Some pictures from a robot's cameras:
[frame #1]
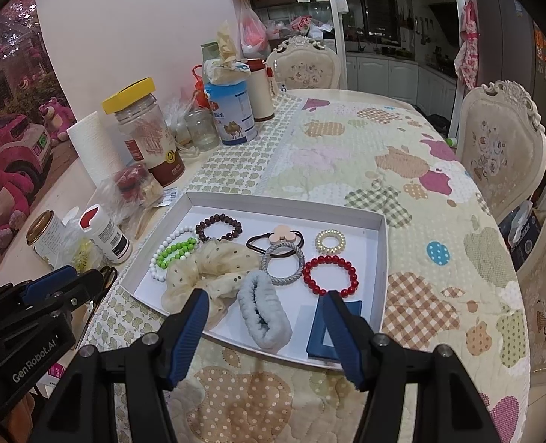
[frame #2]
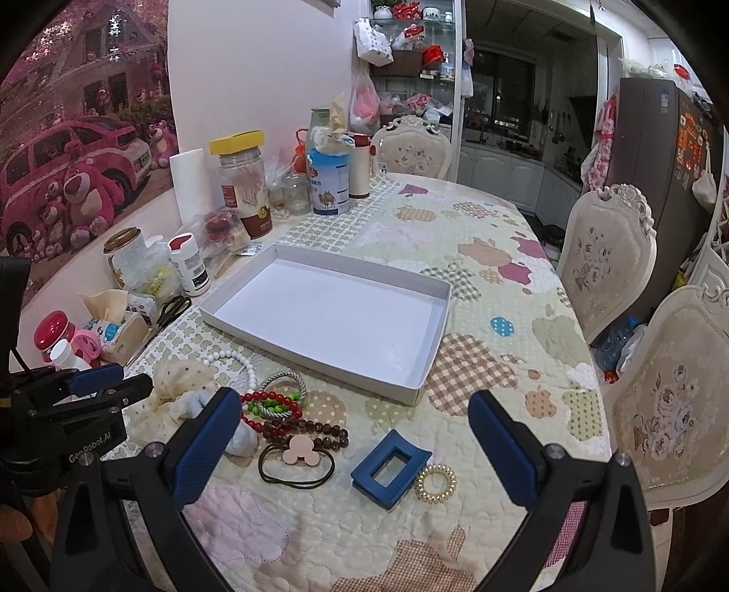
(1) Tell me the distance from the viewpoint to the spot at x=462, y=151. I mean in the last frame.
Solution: 2.729 m
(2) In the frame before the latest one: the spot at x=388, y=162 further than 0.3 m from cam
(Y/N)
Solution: Y
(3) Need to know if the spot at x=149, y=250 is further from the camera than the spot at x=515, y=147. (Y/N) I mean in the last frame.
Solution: N
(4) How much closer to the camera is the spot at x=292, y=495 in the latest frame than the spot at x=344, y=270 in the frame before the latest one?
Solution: 0.058 m
